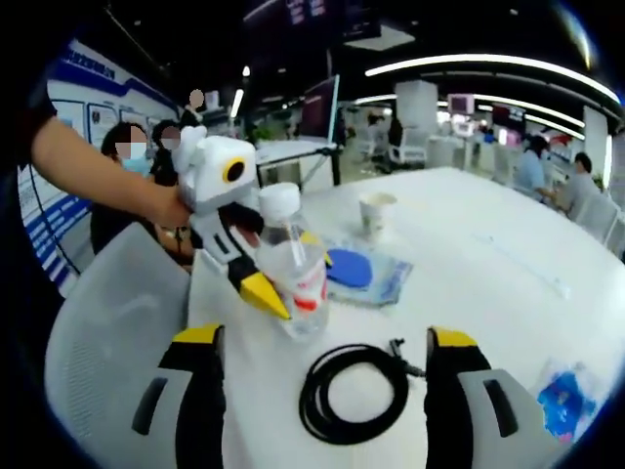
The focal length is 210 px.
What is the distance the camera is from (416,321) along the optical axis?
227 millimetres

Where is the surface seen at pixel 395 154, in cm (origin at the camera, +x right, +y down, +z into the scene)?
(112.4, -125.7, 282.5)

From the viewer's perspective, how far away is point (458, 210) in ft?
1.568

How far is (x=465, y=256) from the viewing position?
1.045 feet

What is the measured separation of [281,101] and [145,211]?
5534 millimetres

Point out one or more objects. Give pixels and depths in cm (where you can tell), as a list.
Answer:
- seated person (533, 166)
- dark monitor (317, 107): 65.5 cm
- blue wall poster (71, 115)

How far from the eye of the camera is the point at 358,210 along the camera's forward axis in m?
0.523

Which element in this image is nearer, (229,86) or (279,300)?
(279,300)

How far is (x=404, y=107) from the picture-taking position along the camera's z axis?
448.9cm

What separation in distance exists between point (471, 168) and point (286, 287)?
474.8 cm

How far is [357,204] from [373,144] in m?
3.423

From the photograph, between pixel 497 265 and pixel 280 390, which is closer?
pixel 280 390

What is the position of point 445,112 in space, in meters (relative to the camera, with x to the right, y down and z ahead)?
(3.296, -3.323, 4.033)

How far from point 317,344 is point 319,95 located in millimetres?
760

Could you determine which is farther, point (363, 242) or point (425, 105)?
point (425, 105)

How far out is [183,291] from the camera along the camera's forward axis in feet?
1.004

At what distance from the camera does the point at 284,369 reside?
7.55 inches

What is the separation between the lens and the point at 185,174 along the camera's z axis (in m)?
0.157
